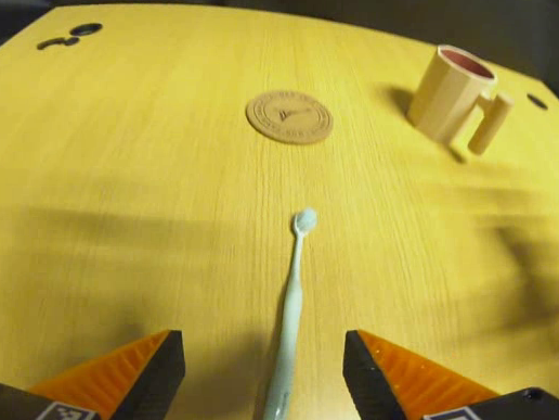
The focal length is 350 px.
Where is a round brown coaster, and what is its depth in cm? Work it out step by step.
Location: (289, 116)
Endpoints: (247, 117), (332, 117)
Apparent size = 332 − 247 = 85 px
Physical size ≈ 8.9 cm
Distance from the camera = focal length × physical size / apparent size = 350 × 8.9 / 85 = 36.6 cm
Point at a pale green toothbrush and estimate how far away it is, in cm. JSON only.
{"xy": [288, 336], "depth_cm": 18.8}
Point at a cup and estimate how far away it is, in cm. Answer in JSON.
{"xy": [454, 96], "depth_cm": 32.3}
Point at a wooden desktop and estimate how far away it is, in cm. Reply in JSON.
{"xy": [34, 220], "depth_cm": 20.9}
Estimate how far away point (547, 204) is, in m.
0.313
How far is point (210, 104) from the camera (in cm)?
33.9
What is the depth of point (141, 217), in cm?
23.3
